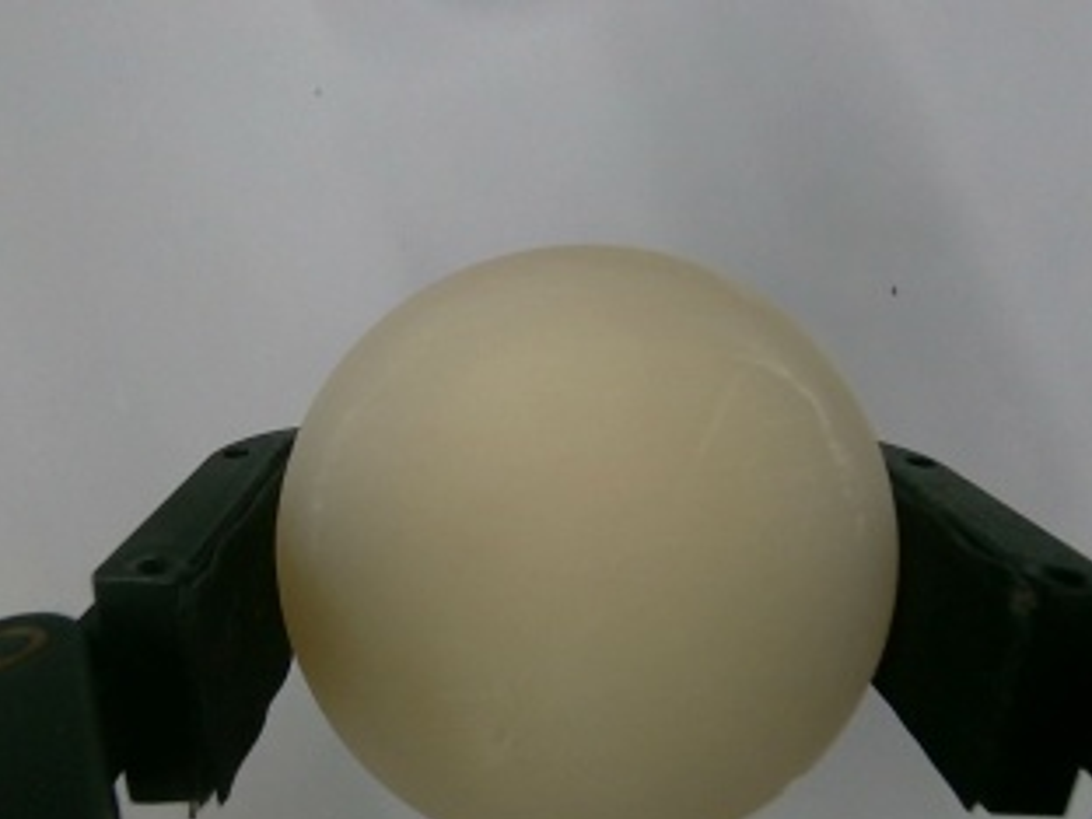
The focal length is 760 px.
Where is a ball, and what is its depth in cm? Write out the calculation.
Position in the image: (589, 530)
Opposite edges: (278, 542), (894, 542)
Span in the image = 894 - 278 = 616 px
Actual span ≈ 6.2 cm
Distance = focal length * actual span / span in the image = 760 * 6.2 / 616 = 7.6 cm
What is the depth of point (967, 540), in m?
0.07
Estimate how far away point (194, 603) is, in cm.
6.5
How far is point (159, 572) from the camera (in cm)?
6.7
